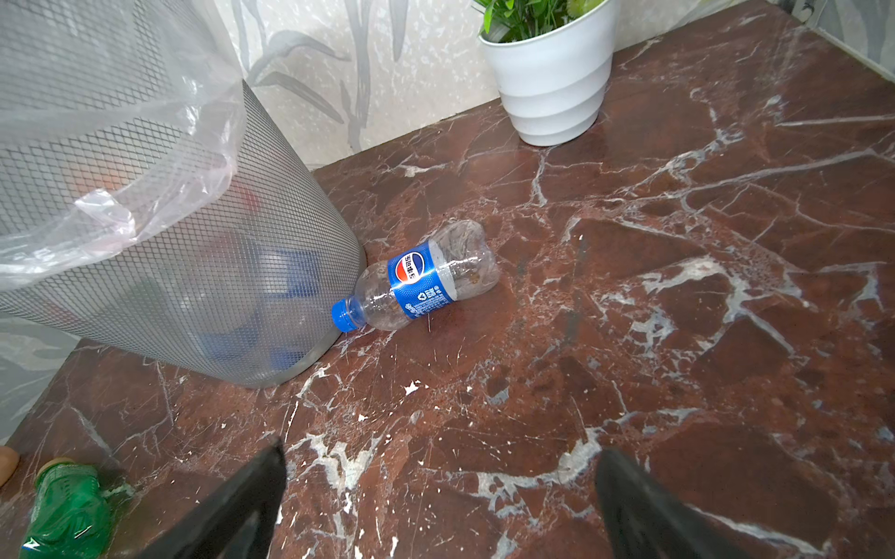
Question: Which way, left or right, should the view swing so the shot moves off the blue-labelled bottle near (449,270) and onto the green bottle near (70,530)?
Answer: left

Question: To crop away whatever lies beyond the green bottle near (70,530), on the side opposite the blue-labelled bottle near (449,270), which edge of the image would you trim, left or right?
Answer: left

